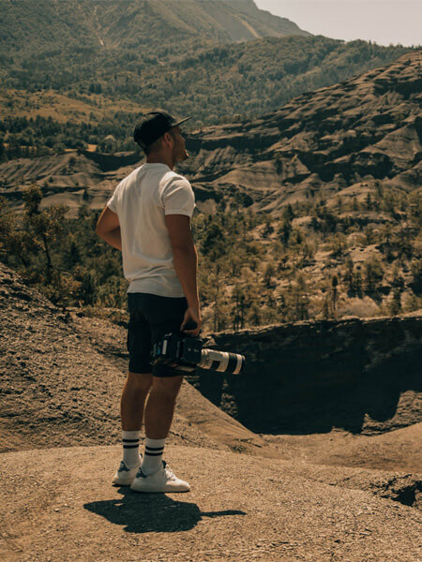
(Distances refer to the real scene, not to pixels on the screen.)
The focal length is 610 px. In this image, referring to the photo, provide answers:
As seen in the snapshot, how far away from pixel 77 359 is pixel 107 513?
6896 millimetres

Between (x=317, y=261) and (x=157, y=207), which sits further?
(x=317, y=261)

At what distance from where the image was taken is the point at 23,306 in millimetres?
11055

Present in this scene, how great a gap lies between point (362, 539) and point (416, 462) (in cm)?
1131

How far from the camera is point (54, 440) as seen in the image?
8109mm

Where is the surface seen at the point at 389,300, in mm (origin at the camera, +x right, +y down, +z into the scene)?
(14946, 1608, 50781)

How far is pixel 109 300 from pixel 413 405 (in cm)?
1831

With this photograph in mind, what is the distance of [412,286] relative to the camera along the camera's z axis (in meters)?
53.9

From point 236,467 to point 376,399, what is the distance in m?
21.6

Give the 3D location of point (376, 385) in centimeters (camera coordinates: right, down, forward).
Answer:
(737, 465, 2702)

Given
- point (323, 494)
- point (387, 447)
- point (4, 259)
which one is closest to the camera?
point (323, 494)

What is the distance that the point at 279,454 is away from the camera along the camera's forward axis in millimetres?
14703

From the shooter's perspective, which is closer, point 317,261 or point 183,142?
point 183,142

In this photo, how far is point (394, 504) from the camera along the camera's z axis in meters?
5.43

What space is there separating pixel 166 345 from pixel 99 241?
237 feet

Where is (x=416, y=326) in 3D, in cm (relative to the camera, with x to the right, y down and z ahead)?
(918, 203, 2708)

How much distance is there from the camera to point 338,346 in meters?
27.7

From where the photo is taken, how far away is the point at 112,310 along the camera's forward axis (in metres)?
17.3

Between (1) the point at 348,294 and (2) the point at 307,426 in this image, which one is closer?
(2) the point at 307,426

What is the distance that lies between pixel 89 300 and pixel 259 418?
38.8 feet

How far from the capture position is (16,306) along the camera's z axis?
10867 mm

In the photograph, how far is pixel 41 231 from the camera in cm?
2781

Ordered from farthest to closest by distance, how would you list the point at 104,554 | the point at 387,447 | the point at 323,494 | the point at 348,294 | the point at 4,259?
the point at 348,294
the point at 4,259
the point at 387,447
the point at 323,494
the point at 104,554
